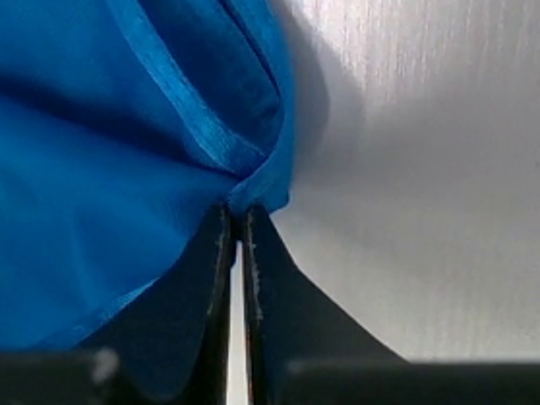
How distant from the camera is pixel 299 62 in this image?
0.470 ft

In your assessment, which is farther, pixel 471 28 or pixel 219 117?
pixel 219 117

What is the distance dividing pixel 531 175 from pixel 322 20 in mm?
46

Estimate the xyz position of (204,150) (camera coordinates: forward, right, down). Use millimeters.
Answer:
(158, -14, -11)

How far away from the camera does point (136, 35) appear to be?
154 mm

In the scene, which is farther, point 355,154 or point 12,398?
point 355,154

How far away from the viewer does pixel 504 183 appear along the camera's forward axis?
5.20 inches

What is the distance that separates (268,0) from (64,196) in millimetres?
77

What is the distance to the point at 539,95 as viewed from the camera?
12.2 cm

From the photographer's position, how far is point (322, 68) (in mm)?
142

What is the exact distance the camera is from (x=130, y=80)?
16.4 cm

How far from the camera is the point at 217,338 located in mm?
87

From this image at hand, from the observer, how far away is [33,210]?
0.197 metres

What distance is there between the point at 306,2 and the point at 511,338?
0.239ft

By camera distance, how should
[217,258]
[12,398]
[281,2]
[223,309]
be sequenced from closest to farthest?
[12,398]
[223,309]
[217,258]
[281,2]

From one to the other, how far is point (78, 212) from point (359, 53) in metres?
0.086

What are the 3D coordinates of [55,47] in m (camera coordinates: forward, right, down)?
(0.173, -0.050, -0.036)

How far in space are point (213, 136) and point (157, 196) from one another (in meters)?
0.021

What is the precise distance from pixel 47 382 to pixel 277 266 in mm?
79

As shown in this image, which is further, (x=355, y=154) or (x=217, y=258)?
(x=355, y=154)

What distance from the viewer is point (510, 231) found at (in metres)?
0.135

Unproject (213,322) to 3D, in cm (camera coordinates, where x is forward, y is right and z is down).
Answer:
(9.4, -0.7, 1.4)

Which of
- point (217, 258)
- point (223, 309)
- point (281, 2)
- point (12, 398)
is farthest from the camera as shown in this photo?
point (281, 2)
